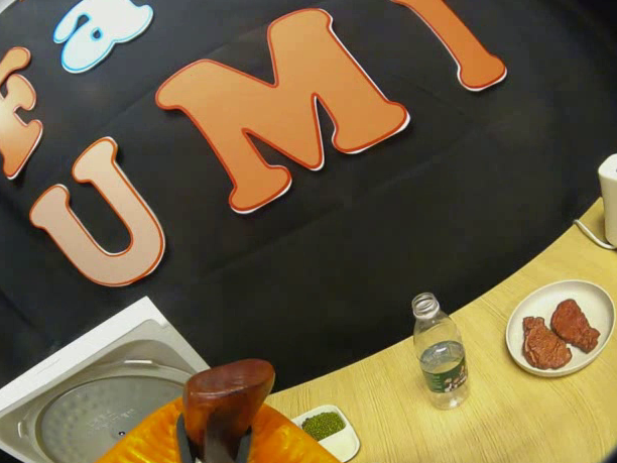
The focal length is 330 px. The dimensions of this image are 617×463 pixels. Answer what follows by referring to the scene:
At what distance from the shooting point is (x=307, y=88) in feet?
1.600

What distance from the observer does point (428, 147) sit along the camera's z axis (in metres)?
0.527

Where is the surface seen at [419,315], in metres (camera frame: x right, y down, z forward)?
(0.132, 0.101, 0.341)

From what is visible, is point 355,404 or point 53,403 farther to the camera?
point 355,404

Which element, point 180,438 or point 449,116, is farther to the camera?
point 449,116

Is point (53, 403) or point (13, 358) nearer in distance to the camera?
point (53, 403)

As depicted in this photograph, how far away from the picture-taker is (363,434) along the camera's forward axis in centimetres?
40.2

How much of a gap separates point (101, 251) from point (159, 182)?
0.213 m

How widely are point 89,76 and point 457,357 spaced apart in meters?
0.790

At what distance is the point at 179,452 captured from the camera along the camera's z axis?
73 mm

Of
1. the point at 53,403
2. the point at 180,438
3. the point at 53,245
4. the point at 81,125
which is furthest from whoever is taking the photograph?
the point at 53,245

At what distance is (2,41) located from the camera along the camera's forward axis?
38.0 cm

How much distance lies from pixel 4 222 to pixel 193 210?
497 millimetres

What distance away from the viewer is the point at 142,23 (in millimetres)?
428

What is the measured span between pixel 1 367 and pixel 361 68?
122.1 cm

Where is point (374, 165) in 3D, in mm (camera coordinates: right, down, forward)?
(117, -124, 531)

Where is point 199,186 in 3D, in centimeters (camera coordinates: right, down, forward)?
(-18.4, -9.1, 52.6)

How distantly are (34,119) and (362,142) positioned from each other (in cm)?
65.9

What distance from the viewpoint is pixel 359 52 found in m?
0.476

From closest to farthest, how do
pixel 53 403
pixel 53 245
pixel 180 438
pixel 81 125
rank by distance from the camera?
pixel 180 438 → pixel 53 403 → pixel 81 125 → pixel 53 245

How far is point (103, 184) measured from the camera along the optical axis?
1.674 feet

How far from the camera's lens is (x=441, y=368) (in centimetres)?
33.9

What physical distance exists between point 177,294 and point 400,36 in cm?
70.7
